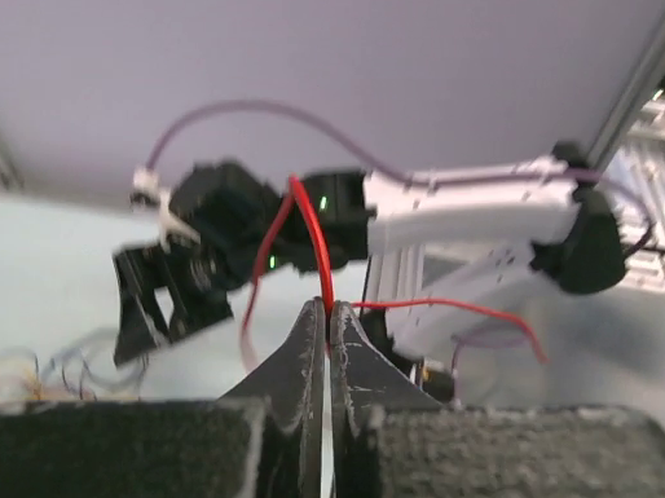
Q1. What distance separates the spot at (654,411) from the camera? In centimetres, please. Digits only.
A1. 71.6

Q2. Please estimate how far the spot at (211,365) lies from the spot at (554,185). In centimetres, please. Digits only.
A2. 52.7

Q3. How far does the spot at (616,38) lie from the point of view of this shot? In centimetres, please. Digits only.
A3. 60.9

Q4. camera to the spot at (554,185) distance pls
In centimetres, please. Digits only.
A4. 42.6

